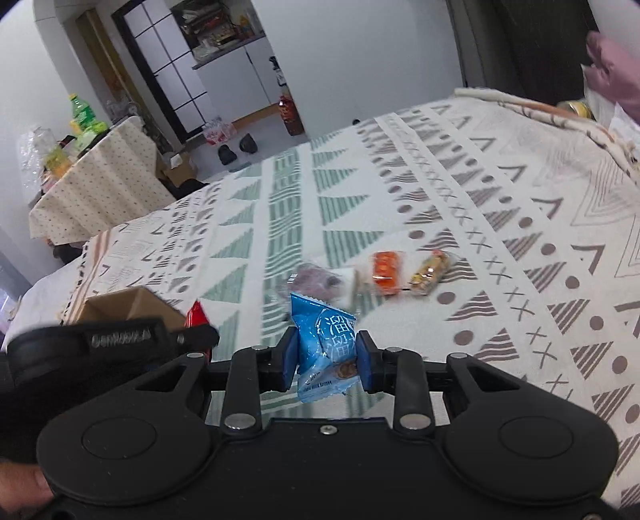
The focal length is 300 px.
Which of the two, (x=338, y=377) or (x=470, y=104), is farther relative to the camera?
(x=470, y=104)

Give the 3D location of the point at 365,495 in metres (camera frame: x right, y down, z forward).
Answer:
(0.006, 0.038, 0.038)

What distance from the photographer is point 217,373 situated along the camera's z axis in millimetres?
85

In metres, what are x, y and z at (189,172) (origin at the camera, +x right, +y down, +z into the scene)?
(-1.004, -0.655, 1.918)

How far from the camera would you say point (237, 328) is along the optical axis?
0.319m

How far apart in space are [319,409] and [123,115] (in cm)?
334.3

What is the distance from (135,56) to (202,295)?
3436 millimetres

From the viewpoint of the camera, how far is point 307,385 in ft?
0.388

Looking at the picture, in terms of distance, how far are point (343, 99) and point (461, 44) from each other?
719mm

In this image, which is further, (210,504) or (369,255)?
(369,255)

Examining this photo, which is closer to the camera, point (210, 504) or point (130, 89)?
point (210, 504)

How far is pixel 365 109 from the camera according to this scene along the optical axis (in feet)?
4.694

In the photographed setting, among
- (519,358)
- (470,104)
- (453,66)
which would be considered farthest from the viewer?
(453,66)

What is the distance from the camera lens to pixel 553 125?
1.086 ft

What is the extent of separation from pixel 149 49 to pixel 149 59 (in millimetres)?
129

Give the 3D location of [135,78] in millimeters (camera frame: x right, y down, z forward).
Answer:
(-2128, -2031, 2296)

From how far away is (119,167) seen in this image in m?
0.776

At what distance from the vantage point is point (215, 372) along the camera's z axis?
8.5cm

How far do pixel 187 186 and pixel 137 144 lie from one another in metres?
0.748

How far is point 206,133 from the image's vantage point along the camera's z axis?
231.8cm

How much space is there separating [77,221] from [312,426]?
1064 millimetres

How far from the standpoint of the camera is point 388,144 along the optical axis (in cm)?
47.8

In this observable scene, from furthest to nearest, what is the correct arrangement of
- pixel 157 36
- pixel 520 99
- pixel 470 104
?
pixel 157 36 > pixel 470 104 > pixel 520 99
